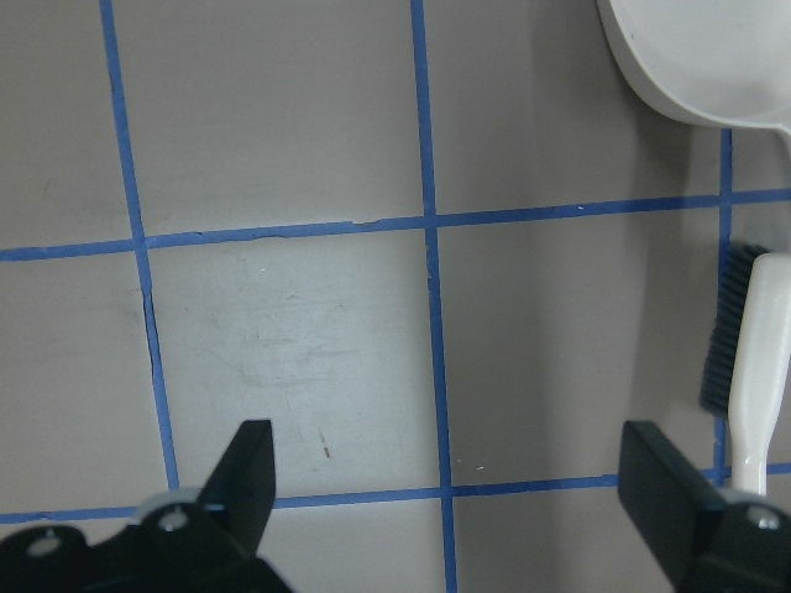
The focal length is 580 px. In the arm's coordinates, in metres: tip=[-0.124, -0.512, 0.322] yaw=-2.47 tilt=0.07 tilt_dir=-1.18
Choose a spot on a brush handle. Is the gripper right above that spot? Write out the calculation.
Brush handle: at (764, 332)
Spot straight below the gripper: (421, 287)
Error right in the picture ≈ 0.250 m
Error up in the picture ≈ -0.031 m
Picture right, in the arm's axes = (cos(yaw), sin(yaw)) = (cos(-2.47), sin(-2.47)) = (-0.783, -0.622)
Picture up, in the arm's axes = (-sin(yaw), cos(yaw)) = (0.622, -0.783)
Move = error right × picture right + error up × picture up = 0.250 × (-0.783, -0.622) + (-0.031) × (0.622, -0.783) = (-0.215, -0.131) m
Goal = tip + move = (-0.124, -0.512) + (-0.215, -0.131) = (-0.339, -0.643) m
Distance to move = √((-0.215)² + (-0.131)²) = 0.252 m
Lined up (within 0.02 m)? 0.252 ≥ 0.02, so no
